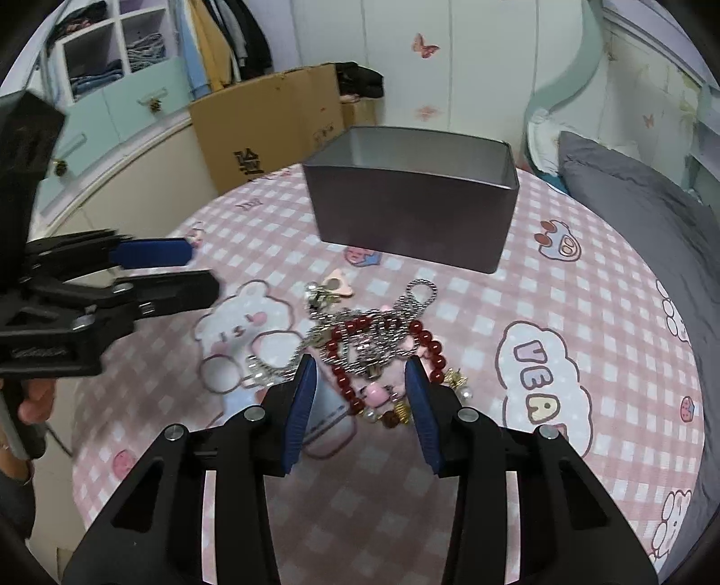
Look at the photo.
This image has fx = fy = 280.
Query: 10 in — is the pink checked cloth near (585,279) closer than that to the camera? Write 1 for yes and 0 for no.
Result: 1
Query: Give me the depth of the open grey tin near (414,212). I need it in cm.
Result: Approx. 16.7 cm.
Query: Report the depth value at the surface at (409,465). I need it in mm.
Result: Approx. 108 mm.
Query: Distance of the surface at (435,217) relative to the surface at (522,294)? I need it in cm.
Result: Approx. 7.8 cm.
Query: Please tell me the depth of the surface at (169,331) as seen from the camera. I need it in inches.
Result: Approx. 6.8 in.
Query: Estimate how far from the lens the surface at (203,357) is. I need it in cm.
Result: Approx. 15.5 cm.
